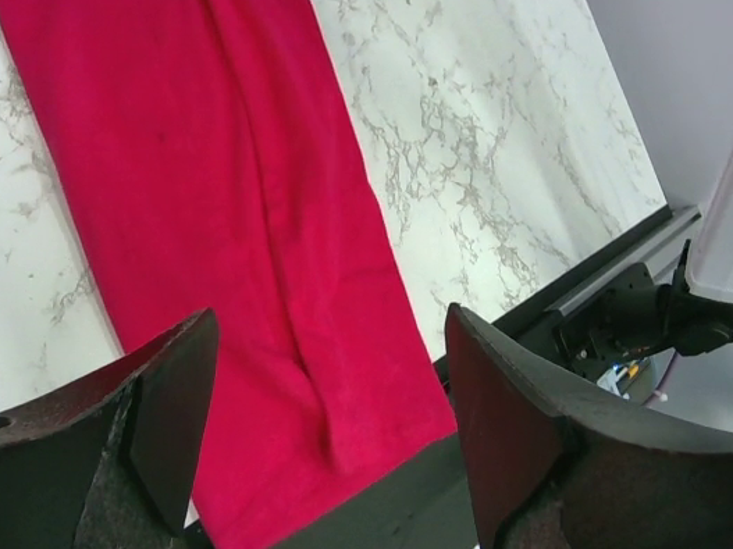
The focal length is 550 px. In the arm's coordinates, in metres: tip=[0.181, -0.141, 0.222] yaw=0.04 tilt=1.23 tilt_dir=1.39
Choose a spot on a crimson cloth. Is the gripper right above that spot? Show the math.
Crimson cloth: at (164, 41)
Where the gripper would land: (148, 369)
Gap right in the image ≈ -0.012 m (measured parallel to the ground, though from here the point appears right of the landing spot)
Gap up in the image ≈ 0.215 m
Image right, in the arm's axes = (cos(yaw), sin(yaw)) = (cos(0.04), sin(0.04)) = (0.999, 0.040)
Image up, in the arm's axes = (-sin(yaw), cos(yaw)) = (-0.040, 0.999)
Move = gap right * image right + gap up * image up = -0.012 * (0.999, 0.040) + 0.215 * (-0.040, 0.999) = (-0.021, 0.214) m
Goal = tip + move = (0.181, -0.141) + (-0.021, 0.214) = (0.160, 0.073) m
Length of the move = sqrt((-0.021)^2 + 0.214^2) = 0.215 m
Lined up (within 0.02 m)? 0.215 >= 0.02, so no
